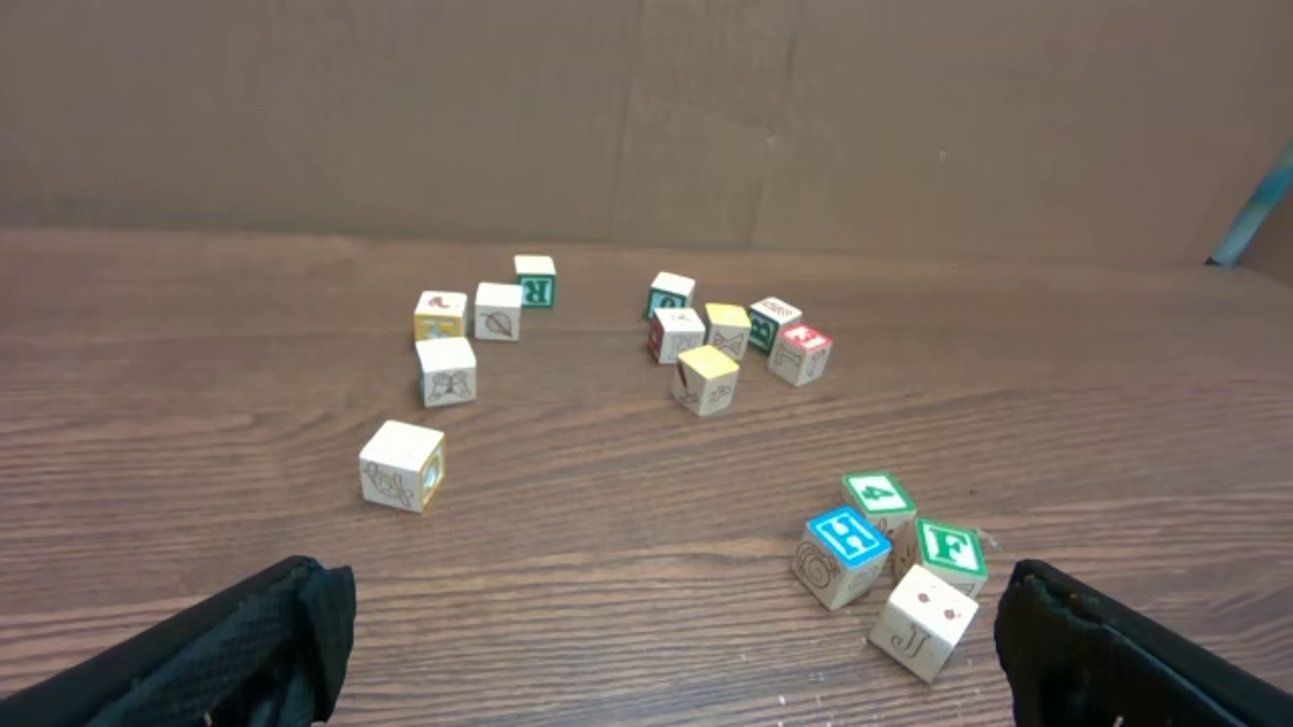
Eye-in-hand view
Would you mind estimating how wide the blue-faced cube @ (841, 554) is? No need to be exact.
4 centimeters

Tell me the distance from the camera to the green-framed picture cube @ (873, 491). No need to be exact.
34 centimeters

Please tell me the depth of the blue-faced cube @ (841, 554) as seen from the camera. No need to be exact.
30 centimeters

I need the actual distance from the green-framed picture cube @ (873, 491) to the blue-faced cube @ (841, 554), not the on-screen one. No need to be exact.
5 centimeters

